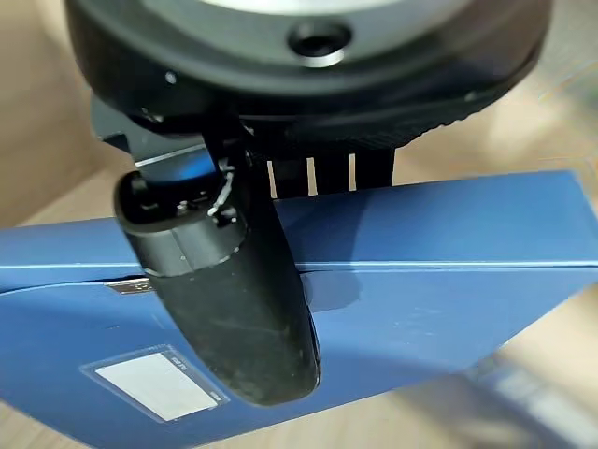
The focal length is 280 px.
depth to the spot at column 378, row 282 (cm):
10.3
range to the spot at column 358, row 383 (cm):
18.0
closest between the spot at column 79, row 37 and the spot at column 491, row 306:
spot at column 79, row 37
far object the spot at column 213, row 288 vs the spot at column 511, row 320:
spot at column 511, row 320
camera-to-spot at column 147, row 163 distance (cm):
6.1
